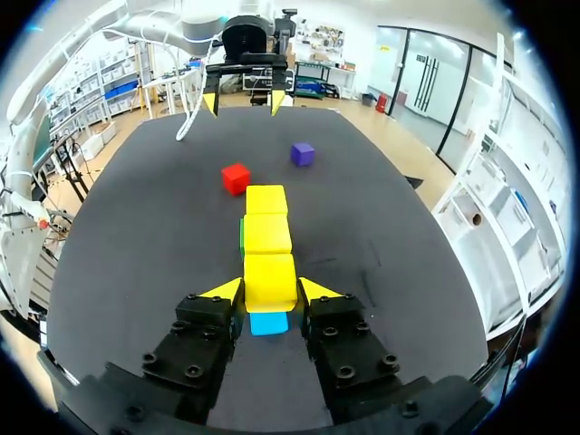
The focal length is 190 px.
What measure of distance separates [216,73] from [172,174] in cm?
18.8

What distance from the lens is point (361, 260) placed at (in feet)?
0.699

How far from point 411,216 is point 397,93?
4648 millimetres

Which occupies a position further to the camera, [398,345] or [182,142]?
[182,142]

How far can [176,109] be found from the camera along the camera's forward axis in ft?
8.332

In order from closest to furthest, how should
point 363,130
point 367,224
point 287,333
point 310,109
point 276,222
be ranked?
1. point 276,222
2. point 287,333
3. point 367,224
4. point 310,109
5. point 363,130

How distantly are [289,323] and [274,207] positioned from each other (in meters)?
0.113

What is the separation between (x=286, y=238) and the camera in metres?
0.122

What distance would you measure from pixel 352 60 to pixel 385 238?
16.579ft

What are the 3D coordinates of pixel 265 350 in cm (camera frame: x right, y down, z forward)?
(-1.1, 12.8, 14.1)

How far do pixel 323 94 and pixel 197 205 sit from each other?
4.315 meters

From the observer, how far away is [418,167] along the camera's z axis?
80.44 inches

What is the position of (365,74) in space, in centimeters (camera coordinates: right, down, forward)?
(222.3, -344.1, 355.6)

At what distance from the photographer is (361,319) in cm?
6.6

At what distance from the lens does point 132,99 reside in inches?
109.11

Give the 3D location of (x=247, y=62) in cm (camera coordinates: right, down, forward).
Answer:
(-4.8, -24.0, 24.0)

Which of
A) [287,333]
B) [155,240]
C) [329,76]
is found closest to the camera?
[287,333]

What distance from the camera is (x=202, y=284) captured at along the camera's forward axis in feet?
0.592

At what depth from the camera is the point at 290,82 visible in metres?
3.057

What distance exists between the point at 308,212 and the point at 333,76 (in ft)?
15.744

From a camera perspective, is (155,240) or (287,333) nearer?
(287,333)

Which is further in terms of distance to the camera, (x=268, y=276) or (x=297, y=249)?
(x=297, y=249)

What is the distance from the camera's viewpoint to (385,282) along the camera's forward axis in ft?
0.636
